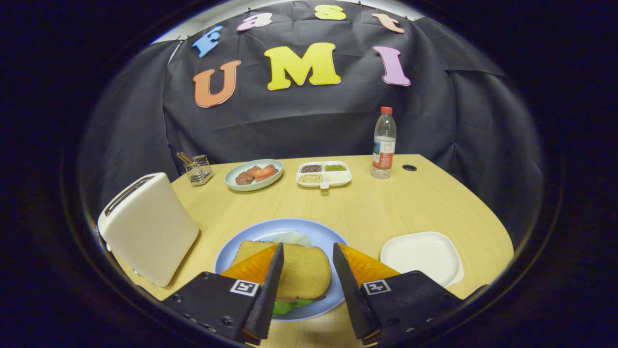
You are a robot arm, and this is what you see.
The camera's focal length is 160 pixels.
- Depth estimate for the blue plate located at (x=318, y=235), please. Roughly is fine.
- 24 cm
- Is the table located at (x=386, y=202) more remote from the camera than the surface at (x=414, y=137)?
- no
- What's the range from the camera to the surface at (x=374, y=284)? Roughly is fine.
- 6 cm
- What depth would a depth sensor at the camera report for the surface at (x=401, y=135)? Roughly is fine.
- 70 cm
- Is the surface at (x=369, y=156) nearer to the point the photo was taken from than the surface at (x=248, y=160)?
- yes
